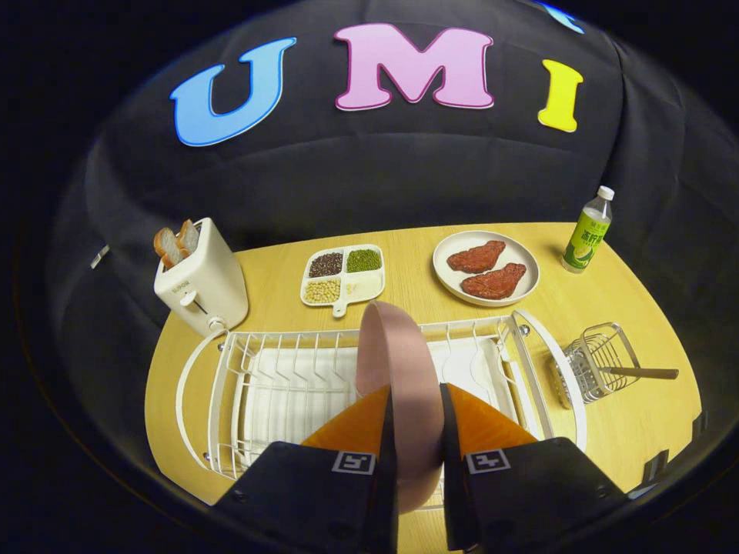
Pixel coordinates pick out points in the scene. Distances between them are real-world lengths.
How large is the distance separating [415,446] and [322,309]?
1.159 ft

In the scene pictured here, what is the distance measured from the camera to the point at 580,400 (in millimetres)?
133

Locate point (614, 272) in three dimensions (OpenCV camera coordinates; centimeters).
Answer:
(53.9, -2.0, 36.3)

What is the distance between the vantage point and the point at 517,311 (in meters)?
0.262

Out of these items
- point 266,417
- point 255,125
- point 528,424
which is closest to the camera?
point 528,424

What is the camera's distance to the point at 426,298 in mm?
407

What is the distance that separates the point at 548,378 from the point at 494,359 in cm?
9.1

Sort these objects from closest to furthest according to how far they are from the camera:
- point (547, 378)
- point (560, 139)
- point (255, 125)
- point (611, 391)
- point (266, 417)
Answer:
point (611, 391), point (547, 378), point (266, 417), point (255, 125), point (560, 139)

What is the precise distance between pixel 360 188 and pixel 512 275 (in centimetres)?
38.7

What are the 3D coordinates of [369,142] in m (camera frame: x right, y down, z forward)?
(-0.016, -0.323, 0.462)

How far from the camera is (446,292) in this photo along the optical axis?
0.407 meters

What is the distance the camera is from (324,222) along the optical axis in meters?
0.601

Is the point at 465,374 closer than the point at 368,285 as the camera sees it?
Yes

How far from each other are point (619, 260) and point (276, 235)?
0.870m

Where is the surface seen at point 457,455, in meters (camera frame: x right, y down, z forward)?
(0.027, 0.073, 0.064)

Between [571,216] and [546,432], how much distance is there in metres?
0.825

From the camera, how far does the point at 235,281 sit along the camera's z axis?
437 millimetres

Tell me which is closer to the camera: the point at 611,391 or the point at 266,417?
the point at 611,391

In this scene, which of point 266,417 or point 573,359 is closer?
point 573,359

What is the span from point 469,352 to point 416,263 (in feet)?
0.732

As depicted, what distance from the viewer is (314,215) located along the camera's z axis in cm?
58.1

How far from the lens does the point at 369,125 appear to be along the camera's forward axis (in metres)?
0.432

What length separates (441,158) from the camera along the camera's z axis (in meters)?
0.498
